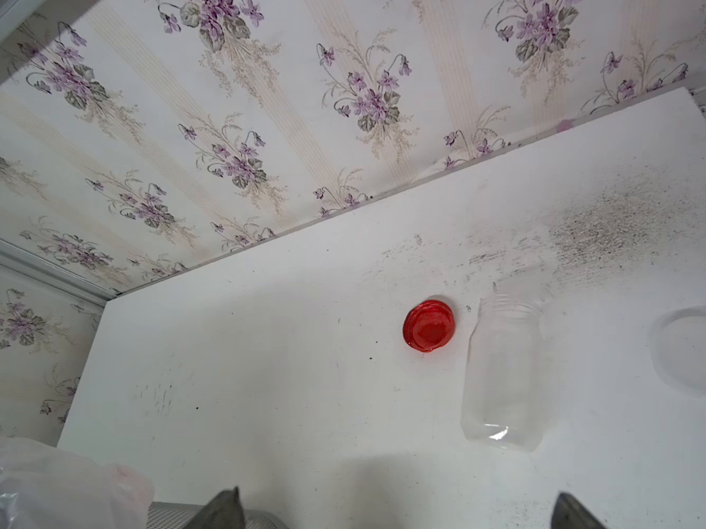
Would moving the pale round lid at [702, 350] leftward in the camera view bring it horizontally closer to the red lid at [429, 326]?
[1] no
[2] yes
2

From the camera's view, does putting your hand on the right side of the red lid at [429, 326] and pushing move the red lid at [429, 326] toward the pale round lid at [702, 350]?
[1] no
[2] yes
1

